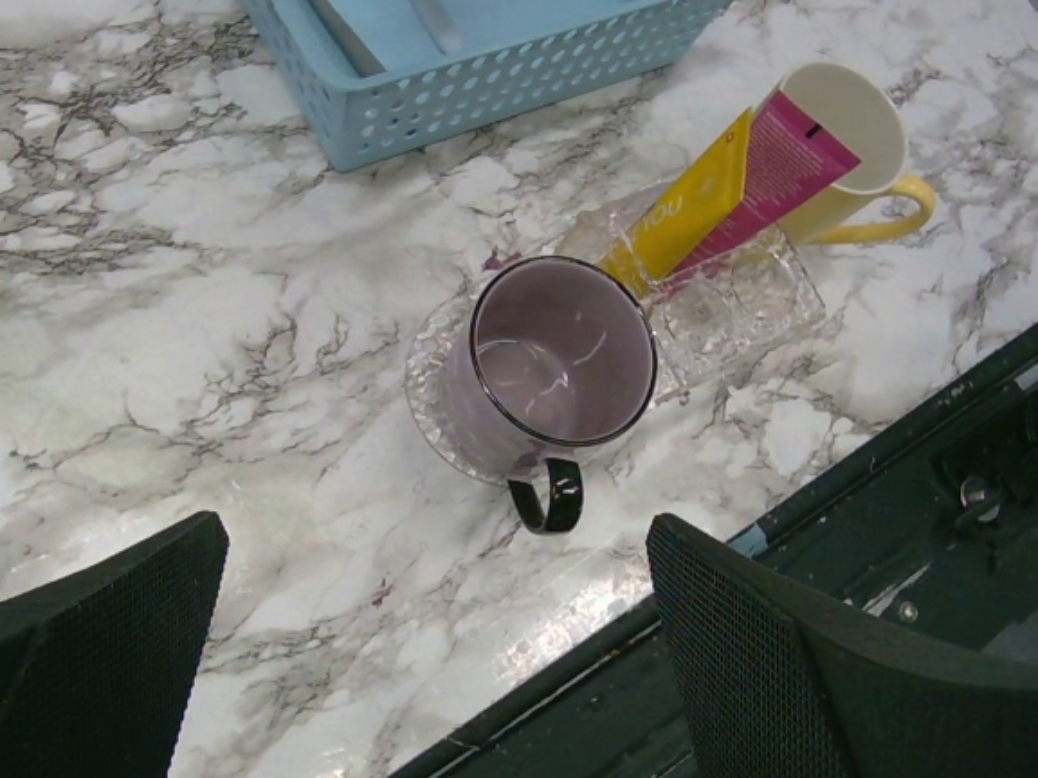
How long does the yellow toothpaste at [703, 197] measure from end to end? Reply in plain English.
Roughly 8.3 cm at its longest.
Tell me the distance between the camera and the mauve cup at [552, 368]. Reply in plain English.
Estimated at 39.1 cm.
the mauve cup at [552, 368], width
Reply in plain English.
About 8.1 cm, judging by the image.
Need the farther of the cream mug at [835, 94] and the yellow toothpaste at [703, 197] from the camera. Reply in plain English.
The cream mug, I'd say.
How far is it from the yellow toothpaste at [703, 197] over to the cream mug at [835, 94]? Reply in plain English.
I get 16.3 cm.
